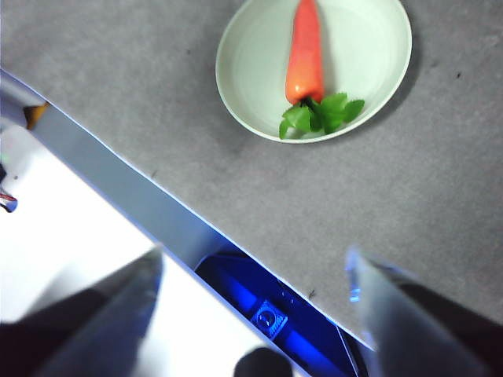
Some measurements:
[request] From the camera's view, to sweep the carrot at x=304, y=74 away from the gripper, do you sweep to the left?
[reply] No.
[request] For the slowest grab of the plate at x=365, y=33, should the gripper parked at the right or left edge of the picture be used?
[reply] Left.
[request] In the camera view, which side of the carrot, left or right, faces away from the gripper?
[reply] Right.
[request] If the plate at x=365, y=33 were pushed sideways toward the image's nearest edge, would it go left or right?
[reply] Right.
